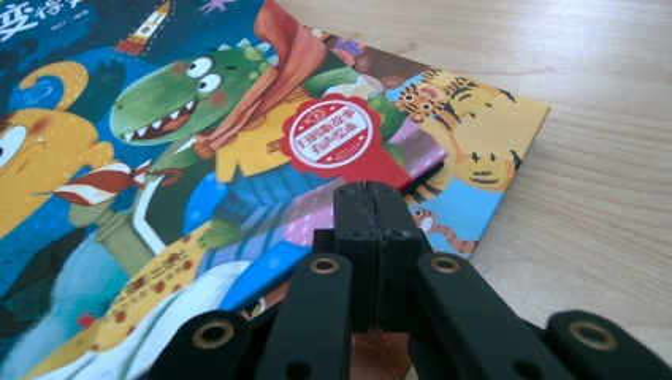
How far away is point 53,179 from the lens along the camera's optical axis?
0.13 metres

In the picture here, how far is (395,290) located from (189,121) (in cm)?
10.4

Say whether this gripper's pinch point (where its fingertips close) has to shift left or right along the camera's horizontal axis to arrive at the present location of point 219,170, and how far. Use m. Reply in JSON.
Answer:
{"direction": "left", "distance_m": 0.047}

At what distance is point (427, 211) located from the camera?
0.375 ft

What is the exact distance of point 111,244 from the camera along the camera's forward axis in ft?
0.34

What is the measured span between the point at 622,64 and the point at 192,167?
189 millimetres

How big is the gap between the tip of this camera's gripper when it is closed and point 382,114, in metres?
0.03

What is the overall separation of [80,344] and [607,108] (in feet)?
0.67

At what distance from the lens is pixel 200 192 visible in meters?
0.11

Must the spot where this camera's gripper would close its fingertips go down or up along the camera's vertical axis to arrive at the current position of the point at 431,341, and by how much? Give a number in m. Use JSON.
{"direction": "down", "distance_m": 0.022}

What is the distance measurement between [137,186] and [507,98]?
13.9 cm

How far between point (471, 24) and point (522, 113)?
82 millimetres

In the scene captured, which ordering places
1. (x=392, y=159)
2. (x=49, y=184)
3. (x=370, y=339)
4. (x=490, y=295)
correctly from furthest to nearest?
(x=49, y=184)
(x=392, y=159)
(x=370, y=339)
(x=490, y=295)

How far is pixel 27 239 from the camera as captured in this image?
0.11m

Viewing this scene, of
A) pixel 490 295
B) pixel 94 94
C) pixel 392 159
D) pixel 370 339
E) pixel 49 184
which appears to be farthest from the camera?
pixel 94 94

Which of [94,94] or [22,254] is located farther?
[94,94]

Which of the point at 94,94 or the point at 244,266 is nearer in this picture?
the point at 244,266

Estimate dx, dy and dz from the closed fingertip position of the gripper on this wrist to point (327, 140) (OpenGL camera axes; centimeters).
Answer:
(-1.1, 2.3, -0.1)

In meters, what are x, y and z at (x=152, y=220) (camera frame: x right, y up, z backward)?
(-0.056, -0.010, -0.105)

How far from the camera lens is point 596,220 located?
0.12 metres

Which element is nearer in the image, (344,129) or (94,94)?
(344,129)

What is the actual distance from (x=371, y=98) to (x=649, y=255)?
108 mm

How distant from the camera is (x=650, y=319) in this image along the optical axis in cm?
10.7

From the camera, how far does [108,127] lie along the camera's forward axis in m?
0.14

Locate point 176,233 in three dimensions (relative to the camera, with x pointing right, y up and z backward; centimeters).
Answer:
(-4.6, -1.3, -10.0)

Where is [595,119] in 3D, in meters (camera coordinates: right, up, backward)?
(0.109, 0.030, -0.144)

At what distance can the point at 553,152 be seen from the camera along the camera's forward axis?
0.14 meters
